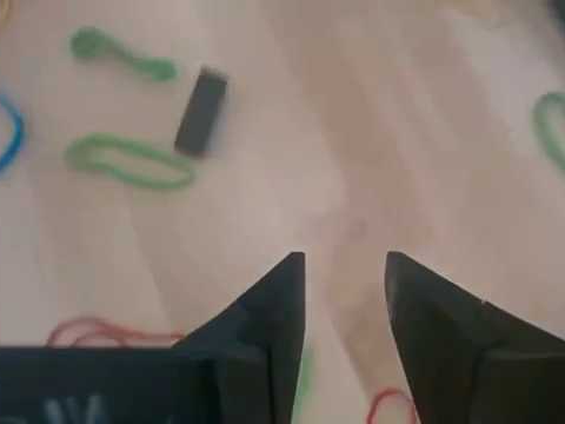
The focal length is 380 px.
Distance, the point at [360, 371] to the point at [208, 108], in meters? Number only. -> 0.198
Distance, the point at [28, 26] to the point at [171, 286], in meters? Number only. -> 0.205
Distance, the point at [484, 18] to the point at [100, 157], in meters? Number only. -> 0.328
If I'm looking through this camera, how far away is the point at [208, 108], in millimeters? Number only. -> 257
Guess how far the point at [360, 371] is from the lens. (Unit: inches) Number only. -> 9.6
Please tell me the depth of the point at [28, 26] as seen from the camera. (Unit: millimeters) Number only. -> 269
